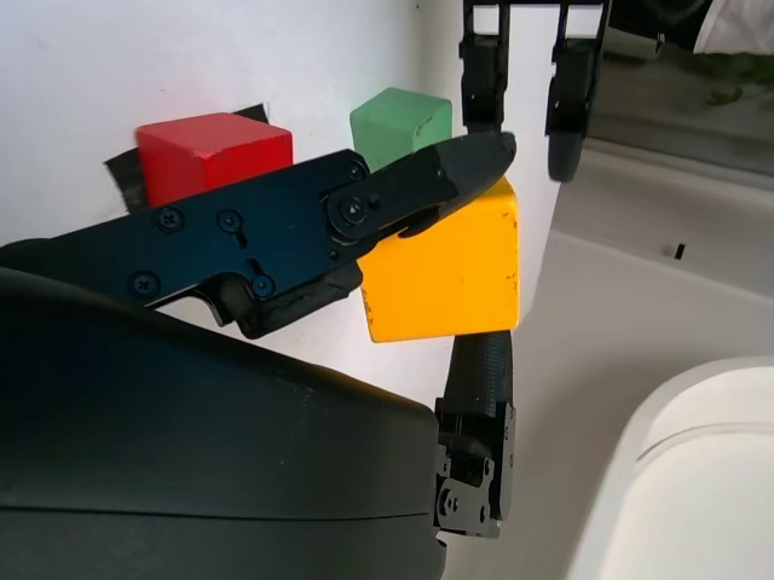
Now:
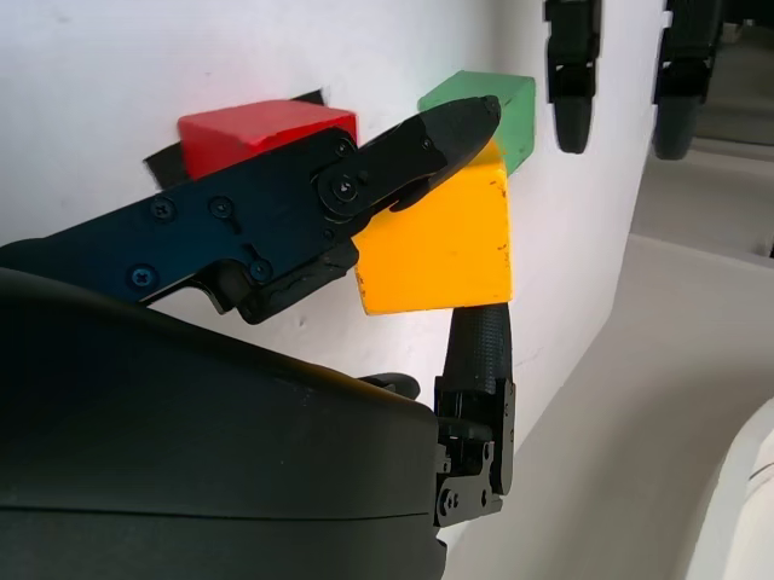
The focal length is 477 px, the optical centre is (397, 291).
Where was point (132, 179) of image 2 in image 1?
[93, 178]
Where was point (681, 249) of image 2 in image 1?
[597, 250]
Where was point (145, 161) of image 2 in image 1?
[105, 163]
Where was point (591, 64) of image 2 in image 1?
[498, 92]
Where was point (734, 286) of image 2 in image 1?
[640, 285]
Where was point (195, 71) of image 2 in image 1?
[151, 88]
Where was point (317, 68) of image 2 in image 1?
[259, 85]
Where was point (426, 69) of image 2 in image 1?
[357, 87]
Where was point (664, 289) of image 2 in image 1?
[580, 286]
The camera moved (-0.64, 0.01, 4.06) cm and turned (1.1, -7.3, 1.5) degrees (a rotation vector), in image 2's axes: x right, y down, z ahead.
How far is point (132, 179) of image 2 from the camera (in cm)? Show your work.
Match in image 1: (93, 178)
Lens distortion: small
With the camera's turn undone = (93, 178) rotated by (-1.1, 7.3, -1.5) degrees = (171, 202)
Shift in x = 171 - 132 = 39 px
Pixels from centre = 171 - 397 = -226 px
Depth = (focal length * move right - pixels from centre * move ahead) / shift = (477 * (-0.64) - (-226) * 4.06) / 39 = (-305.28 - (-917.56)) / 39 = 612.28 / 39 = 15.7 cm
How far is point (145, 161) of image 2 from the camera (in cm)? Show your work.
Match in image 1: (105, 163)
Lens distortion: small
With the camera's turn undone = (105, 163) rotated by (-1.1, 7.3, -1.5) degrees = (181, 187)
Shift in x = 181 - 145 = 36 px
Pixels from centre = 181 - 397 = -216 px
Depth = (focal length * move right - pixels from centre * move ahead) / shift = (477 * (-0.64) - (-216) * 4.06) / 36 = (-305.28 - (-876.96)) / 36 = 571.68 / 36 = 15.9 cm
